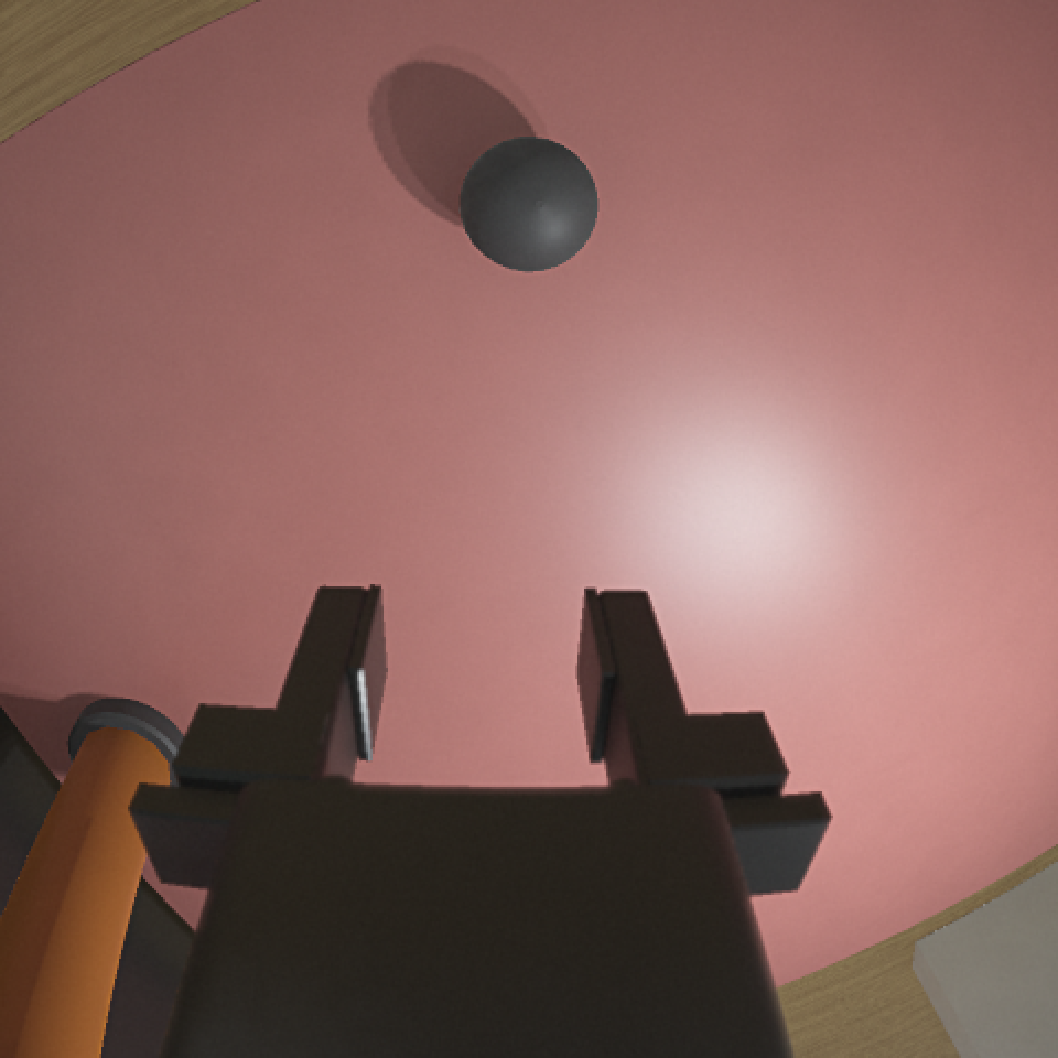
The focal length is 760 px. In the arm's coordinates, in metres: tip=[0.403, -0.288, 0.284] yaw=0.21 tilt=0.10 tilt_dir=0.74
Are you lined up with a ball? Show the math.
Ball: pixel (527, 203)
Going straight down, the gripper lands at: (438, 350)
Gap right in the picture ≈ 0.037 m
Gap up in the picture ≈ 0.079 m
Picture right, in the arm's axes = (cos(yaw), sin(yaw)) = (cos(0.21), sin(0.21)) = (0.978, 0.208)
Picture up, in the arm's axes = (-sin(yaw), cos(yaw)) = (-0.208, 0.978)
Move = gap right × picture right + gap up × picture up = 0.037 × (0.978, 0.208) + 0.079 × (-0.208, 0.978) = (0.020, 0.085) m
Target = tip + move = (0.403, -0.288) + (0.020, 0.085) = (0.423, -0.203) m
Length of the move = √(0.020² + 0.085²) = 0.087 m
Lined up (within 0.02 m)? 0.087 ≥ 0.02, so no
